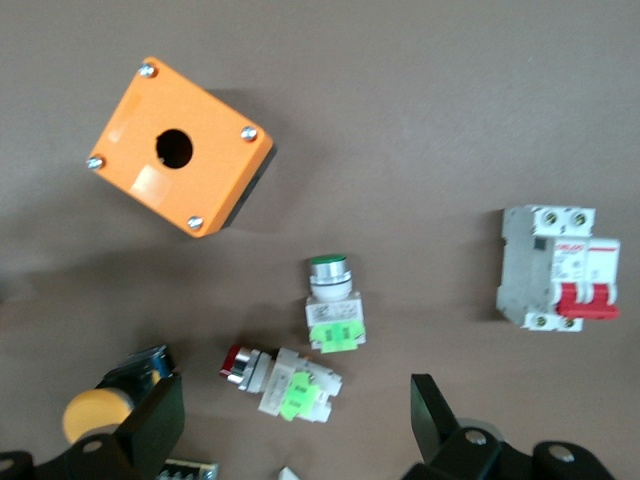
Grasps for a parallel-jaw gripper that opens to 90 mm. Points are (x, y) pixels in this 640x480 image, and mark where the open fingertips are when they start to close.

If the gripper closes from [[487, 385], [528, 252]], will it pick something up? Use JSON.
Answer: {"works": false, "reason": "finger_hits_object"}

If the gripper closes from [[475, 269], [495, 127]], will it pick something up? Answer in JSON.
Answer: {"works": false, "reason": "misses"}

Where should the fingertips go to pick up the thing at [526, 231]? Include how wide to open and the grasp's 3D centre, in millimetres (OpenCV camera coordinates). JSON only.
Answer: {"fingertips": [[536, 337], [582, 199]], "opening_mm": 90, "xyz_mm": [147, 17, 239]}

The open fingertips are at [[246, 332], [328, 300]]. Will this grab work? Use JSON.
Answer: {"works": false, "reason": "finger_hits_object"}

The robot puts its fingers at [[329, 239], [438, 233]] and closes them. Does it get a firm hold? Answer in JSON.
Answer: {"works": false, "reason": "misses"}

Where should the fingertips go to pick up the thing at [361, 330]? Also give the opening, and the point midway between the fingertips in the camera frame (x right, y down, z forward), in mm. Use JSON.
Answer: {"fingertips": [[292, 303], [373, 293]], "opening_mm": 58, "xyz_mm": [8, 41, 278]}

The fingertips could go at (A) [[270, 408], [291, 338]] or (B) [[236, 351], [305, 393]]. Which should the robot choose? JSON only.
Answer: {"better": "A", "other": "too_narrow"}

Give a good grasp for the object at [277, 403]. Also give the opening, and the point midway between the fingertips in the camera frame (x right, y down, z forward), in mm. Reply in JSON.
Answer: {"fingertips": [[256, 400], [264, 338]], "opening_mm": 49, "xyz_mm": [-46, 95, 285]}

